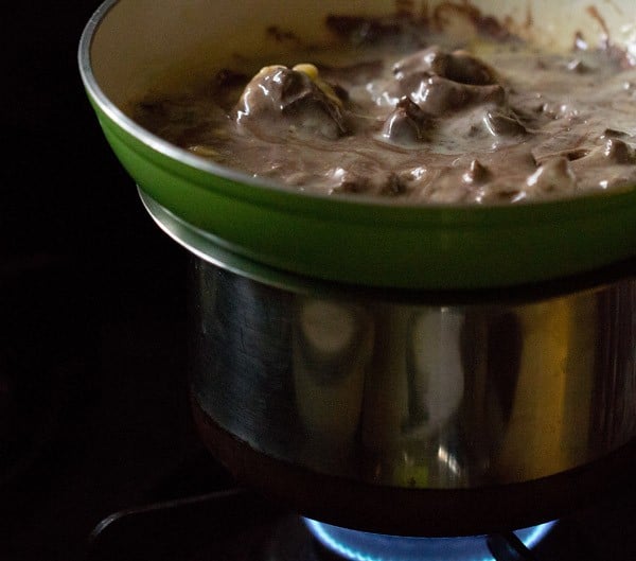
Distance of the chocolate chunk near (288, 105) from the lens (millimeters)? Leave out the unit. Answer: 531
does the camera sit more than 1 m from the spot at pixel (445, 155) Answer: no
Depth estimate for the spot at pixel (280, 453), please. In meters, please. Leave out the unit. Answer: 0.495
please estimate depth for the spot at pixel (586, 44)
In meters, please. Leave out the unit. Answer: 0.621
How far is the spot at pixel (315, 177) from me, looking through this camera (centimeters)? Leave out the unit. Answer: 49.1
